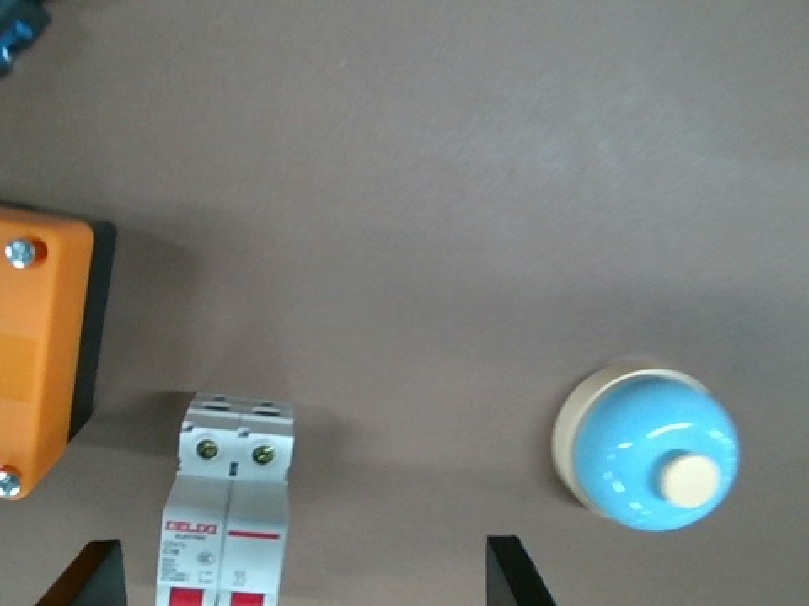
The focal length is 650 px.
is the circuit breaker more right than the gripper fingers
[A] No
[B] Yes
-> [A]
How far must the jaws travel forward to reach the level of the circuit breaker?
[A] 22 millimeters
[B] 32 millimeters
-> [A]
